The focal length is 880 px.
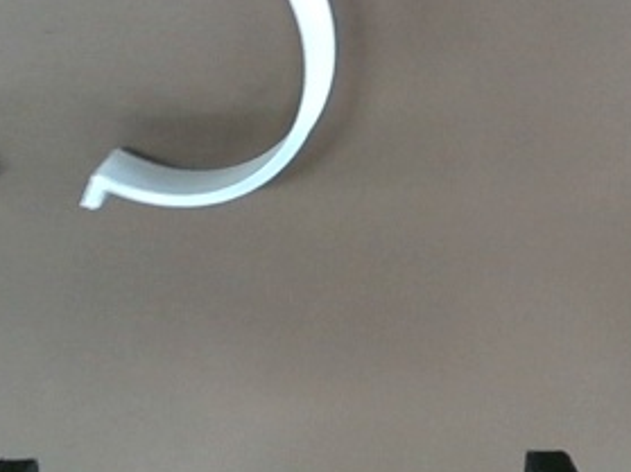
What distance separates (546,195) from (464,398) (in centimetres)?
13.1

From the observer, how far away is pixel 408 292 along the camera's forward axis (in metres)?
0.452

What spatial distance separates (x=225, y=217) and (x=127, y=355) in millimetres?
121

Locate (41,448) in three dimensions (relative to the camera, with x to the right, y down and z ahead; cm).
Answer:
(-17.6, 13.5, 58.4)

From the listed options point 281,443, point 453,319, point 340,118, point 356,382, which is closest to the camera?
point 340,118

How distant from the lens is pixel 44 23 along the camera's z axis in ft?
1.397

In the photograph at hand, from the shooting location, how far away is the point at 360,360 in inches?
18.99

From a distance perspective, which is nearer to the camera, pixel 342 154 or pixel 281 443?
pixel 342 154

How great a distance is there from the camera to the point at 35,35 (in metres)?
0.431

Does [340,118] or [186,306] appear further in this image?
[186,306]

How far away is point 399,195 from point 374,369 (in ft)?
0.356

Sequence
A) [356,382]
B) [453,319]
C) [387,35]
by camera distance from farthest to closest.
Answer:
[356,382]
[453,319]
[387,35]

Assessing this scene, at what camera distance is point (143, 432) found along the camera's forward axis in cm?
55.3

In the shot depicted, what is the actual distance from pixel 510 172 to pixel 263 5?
0.137 meters

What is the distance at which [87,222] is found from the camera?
0.481 metres

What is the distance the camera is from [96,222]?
1.575 feet

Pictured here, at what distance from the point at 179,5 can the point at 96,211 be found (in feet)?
0.429

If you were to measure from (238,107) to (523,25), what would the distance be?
141 mm

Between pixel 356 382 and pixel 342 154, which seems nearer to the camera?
pixel 342 154

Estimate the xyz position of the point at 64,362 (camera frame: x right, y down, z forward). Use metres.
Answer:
(-0.150, 0.075, 0.540)

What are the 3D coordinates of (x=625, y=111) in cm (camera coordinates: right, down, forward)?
(13.5, -5.4, 37.5)

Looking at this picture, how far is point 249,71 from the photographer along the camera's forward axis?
0.411 metres

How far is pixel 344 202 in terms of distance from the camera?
43.4 centimetres
